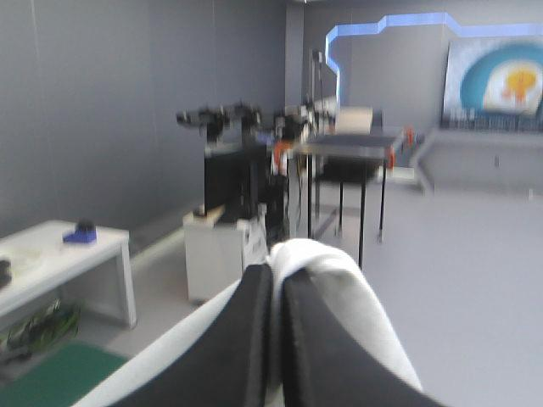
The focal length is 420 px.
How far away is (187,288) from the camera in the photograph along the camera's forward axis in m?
2.732

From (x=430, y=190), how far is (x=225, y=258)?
2.917 m

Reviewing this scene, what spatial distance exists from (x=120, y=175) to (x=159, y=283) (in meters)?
0.793

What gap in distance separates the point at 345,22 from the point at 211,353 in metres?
4.731

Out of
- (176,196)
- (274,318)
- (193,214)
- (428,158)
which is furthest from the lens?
(428,158)

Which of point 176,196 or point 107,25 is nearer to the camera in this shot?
point 107,25

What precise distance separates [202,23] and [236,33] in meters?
0.529

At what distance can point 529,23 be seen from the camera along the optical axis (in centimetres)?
382.1

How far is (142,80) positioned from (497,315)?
8.614 feet

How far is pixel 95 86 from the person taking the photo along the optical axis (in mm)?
2579

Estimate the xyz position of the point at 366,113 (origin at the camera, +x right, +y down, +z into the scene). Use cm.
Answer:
(86.9, -64.6, 382.5)

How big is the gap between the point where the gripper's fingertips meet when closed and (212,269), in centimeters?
239.3

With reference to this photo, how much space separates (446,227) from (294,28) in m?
2.679

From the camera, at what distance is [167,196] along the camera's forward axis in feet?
11.144

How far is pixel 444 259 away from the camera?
2960 millimetres

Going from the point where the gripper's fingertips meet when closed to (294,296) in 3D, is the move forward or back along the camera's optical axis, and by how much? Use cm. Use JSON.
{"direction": "back", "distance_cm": 2.5}

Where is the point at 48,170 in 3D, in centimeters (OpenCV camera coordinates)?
(-125.8, -7.5, 239.7)

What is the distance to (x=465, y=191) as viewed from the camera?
4.554 meters

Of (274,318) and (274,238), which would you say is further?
(274,238)

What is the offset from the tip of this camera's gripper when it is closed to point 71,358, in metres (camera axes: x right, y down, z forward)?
(-0.482, 0.389, 0.900)

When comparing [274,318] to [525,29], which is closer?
[274,318]

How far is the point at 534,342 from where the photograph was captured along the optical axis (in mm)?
2069

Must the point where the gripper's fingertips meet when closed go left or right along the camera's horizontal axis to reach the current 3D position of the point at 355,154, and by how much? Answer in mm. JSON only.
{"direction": "right", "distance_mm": 537}

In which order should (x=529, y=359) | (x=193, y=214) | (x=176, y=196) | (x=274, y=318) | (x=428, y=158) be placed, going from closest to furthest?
(x=274, y=318)
(x=529, y=359)
(x=193, y=214)
(x=176, y=196)
(x=428, y=158)

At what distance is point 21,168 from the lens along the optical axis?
2245 mm

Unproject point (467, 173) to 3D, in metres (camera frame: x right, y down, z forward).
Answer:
(2.068, -0.112, 4.447)

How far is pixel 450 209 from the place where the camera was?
13.218 ft
